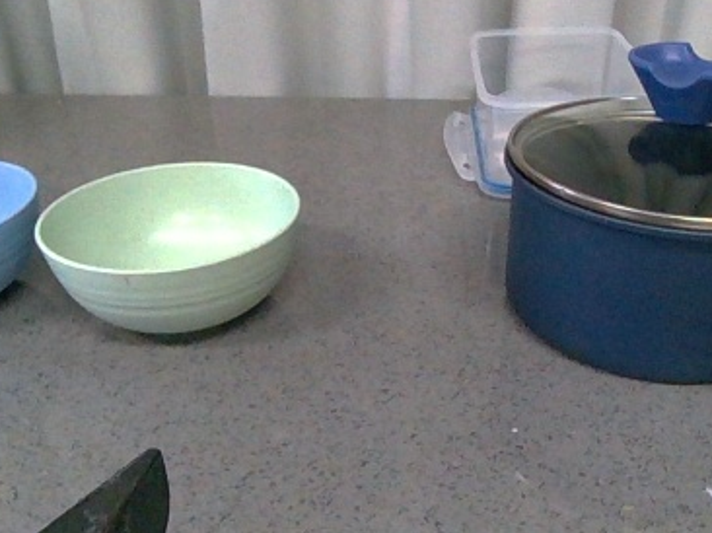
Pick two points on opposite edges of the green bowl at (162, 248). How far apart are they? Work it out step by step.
Real size ≈ 12.5 cm
Opposite edges: (39, 247), (292, 247)
Size in pixels = 292 - 39 = 253 px
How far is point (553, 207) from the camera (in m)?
0.353
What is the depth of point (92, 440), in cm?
33.4
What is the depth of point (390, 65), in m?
0.762
